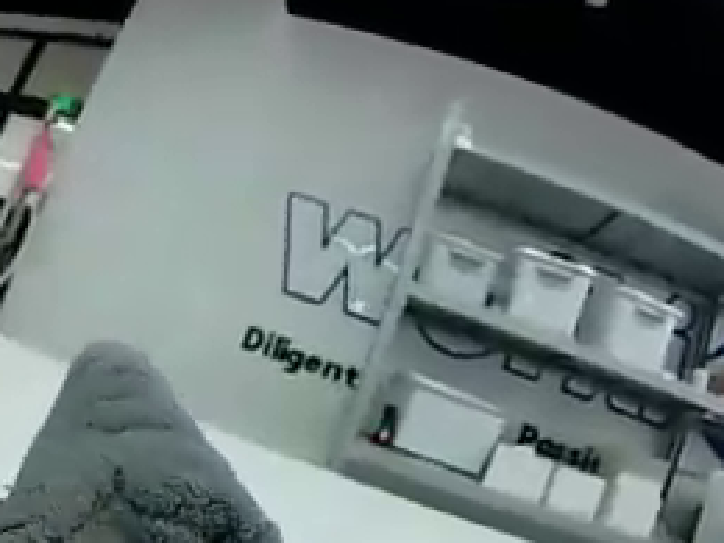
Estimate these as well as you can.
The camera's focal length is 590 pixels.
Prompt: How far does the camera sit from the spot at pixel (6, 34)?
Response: roughly 3.49 metres

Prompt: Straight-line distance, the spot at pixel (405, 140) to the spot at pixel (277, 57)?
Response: roughly 0.76 metres

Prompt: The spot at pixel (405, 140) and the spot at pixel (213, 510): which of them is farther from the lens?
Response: the spot at pixel (405, 140)

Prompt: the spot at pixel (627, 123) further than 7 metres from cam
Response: no

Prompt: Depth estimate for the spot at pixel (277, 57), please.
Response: roughly 2.80 metres

